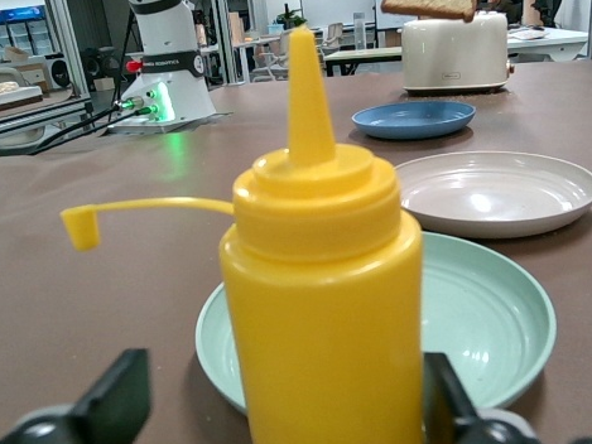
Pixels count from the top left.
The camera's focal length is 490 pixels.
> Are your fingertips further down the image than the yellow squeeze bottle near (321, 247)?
yes
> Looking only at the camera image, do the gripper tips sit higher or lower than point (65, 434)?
higher
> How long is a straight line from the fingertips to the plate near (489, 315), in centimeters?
16.9
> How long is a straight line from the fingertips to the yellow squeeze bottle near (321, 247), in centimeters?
9.2
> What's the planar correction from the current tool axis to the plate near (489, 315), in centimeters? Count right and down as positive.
[11.1, 3.2]
